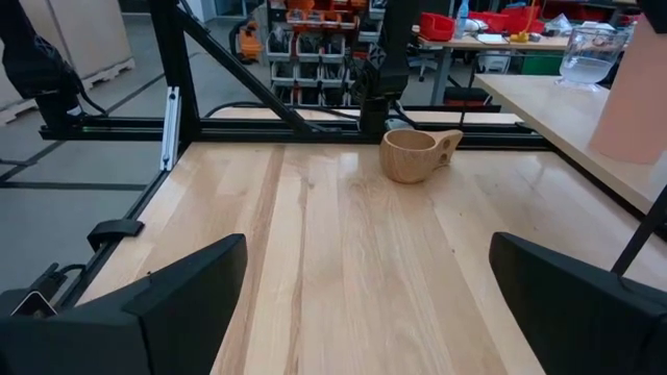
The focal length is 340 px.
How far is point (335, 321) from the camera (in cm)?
33.7
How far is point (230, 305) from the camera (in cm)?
9.4
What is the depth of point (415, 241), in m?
0.44
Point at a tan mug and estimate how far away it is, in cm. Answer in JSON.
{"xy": [415, 151], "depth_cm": 51.8}
